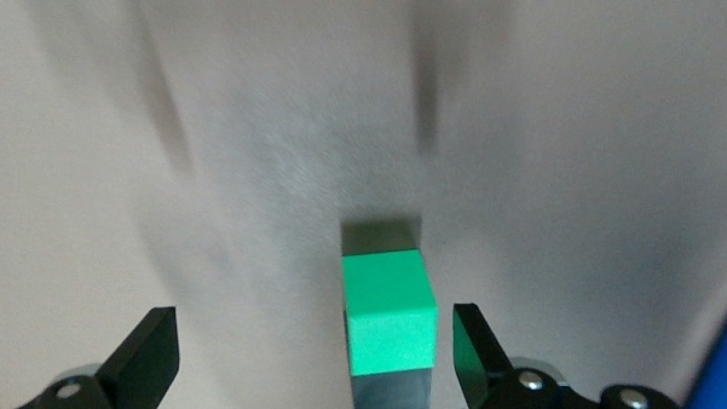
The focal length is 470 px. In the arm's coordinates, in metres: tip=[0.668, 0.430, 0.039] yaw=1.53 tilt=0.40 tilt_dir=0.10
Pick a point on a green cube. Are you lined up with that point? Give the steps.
Green cube: pixel (387, 310)
Spot straight below the gripper: (314, 233)
Offset right in the picture ≈ 0.027 m
Offset up in the picture ≈ -0.008 m
Picture right, in the arm's axes = (cos(yaw), sin(yaw)) = (cos(1.53), sin(1.53)) = (0.041, 0.999)
Picture up, in the arm's axes = (-sin(yaw), cos(yaw)) = (-0.999, 0.041)
Move = offset right * picture right + offset up * picture up = 0.027 * (0.041, 0.999) + (-0.008) * (-0.999, 0.041) = (0.009, 0.027) m
Target = tip + move = (0.668, 0.430) + (0.009, 0.027) = (0.677, 0.457) m
Distance to move = sqrt(0.009^2 + 0.027^2) = 0.028 m
Lined up (within 0.02 m)? 0.028 >= 0.02, so no
